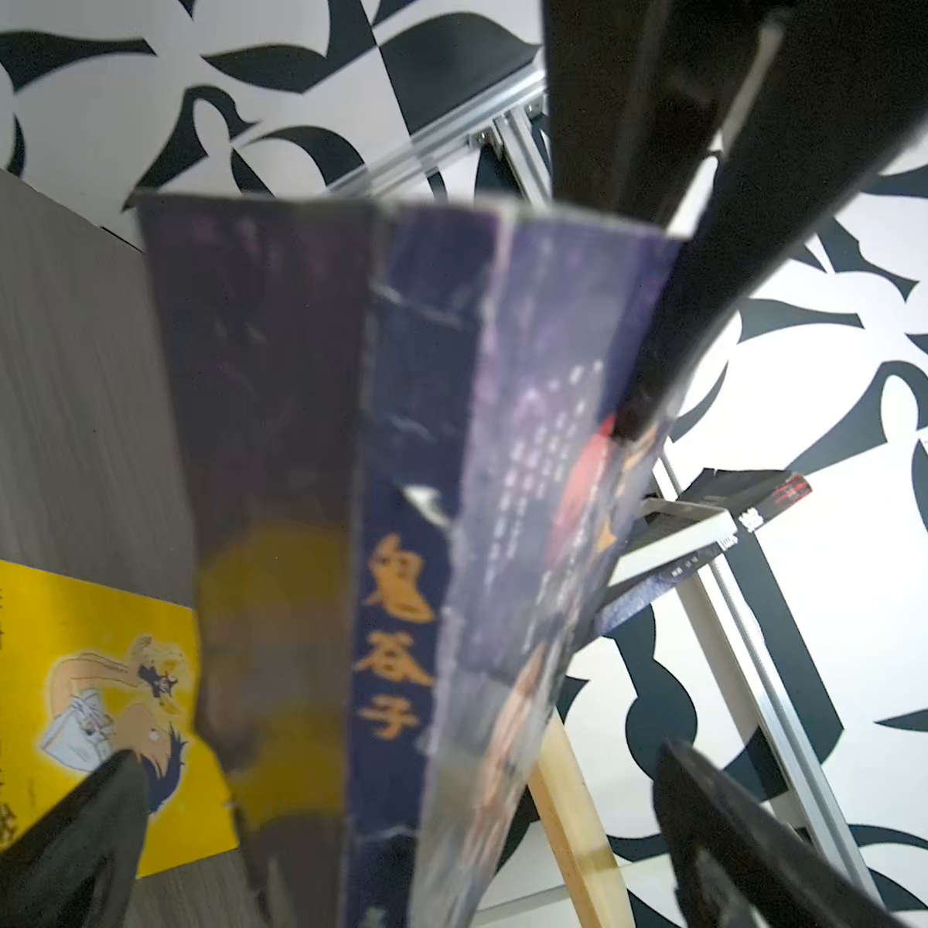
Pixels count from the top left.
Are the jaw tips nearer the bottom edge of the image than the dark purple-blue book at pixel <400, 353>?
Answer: Yes.
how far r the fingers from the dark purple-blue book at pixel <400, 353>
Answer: Close to 7 cm.
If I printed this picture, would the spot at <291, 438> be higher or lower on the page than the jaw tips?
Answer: The spot at <291, 438> is higher in the picture.
